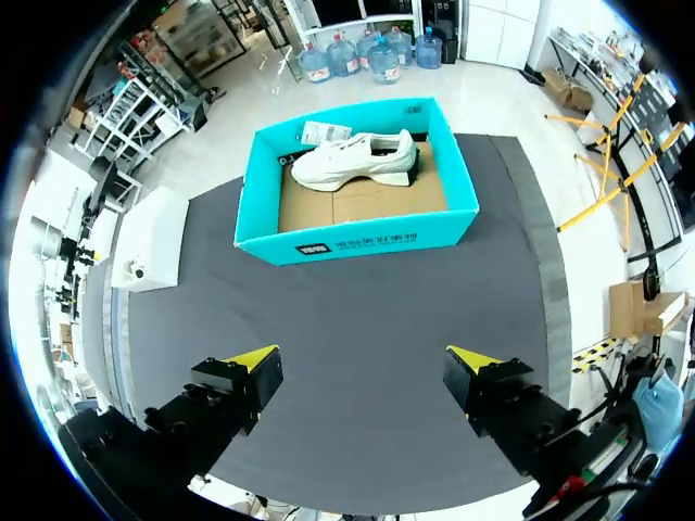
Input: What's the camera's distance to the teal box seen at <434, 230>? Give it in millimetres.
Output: I'd say 361 mm.
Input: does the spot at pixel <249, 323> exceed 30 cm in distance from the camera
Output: Yes.
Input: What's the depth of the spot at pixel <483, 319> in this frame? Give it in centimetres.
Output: Roughly 40.7 cm.
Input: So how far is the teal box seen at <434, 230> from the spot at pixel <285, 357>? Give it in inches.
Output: About 15.6 in.
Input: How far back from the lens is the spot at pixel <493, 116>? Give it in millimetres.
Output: The camera is 1368 mm from the spot at pixel <493, 116>.
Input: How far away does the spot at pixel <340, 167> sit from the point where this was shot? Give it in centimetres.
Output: Approximately 43.9 cm.
